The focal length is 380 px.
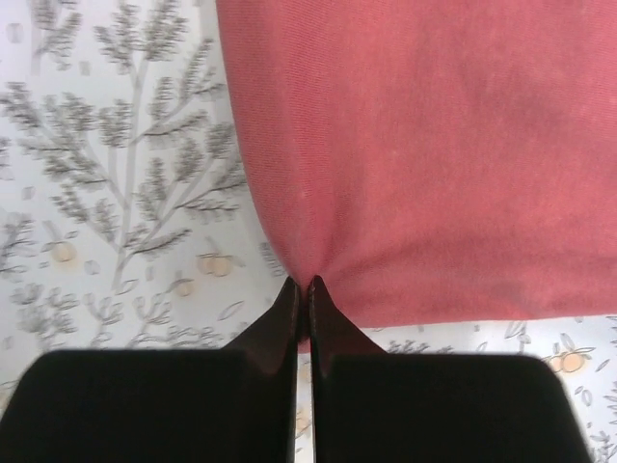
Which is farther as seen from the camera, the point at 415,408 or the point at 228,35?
the point at 228,35

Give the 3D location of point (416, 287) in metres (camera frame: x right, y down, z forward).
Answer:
(0.044, 0.021, 0.156)

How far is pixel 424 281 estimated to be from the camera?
15.5cm

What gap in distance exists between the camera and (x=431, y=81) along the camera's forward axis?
0.136 m

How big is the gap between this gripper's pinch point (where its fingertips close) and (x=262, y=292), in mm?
27

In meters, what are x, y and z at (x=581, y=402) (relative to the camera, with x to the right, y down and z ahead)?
(0.130, 0.079, 0.178)

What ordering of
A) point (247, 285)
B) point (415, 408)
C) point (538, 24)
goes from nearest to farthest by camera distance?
point (415, 408) < point (538, 24) < point (247, 285)

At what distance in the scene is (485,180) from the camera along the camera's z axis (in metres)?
0.145

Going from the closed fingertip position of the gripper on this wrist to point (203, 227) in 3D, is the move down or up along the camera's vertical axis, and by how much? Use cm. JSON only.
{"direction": "up", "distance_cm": 2.3}

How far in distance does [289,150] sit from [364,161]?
29mm

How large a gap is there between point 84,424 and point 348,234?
0.411ft

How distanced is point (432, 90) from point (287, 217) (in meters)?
0.070

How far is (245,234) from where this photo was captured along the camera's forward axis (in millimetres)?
160

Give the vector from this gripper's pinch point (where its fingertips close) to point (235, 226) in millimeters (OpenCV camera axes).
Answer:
(-29, -23, 10)

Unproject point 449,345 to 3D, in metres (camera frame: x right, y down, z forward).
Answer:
(0.064, 0.050, 0.172)

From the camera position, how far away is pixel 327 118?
0.455 ft

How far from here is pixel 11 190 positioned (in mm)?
157

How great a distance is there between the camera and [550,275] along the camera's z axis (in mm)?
153

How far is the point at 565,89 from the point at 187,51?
13.8 cm

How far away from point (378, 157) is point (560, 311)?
0.334ft

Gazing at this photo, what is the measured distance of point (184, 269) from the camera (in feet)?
0.542

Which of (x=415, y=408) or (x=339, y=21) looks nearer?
(x=415, y=408)

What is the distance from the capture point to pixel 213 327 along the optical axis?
0.173m

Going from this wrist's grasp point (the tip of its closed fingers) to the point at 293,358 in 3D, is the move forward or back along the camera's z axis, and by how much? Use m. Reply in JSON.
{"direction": "back", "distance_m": 0.077}

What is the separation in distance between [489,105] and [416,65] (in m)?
0.031

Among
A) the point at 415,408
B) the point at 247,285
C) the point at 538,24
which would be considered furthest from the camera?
the point at 247,285

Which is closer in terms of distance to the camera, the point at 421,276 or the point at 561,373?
the point at 421,276
